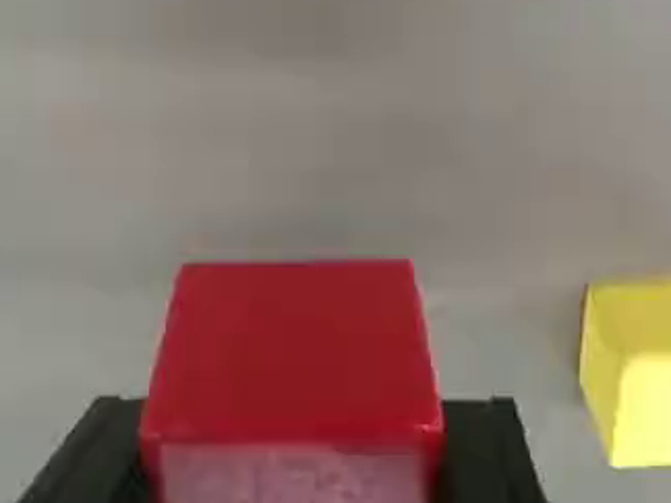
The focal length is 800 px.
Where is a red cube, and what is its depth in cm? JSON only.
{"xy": [290, 425], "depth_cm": 11.9}
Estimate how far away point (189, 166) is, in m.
0.28
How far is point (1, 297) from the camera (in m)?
0.30
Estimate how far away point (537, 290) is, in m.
0.30
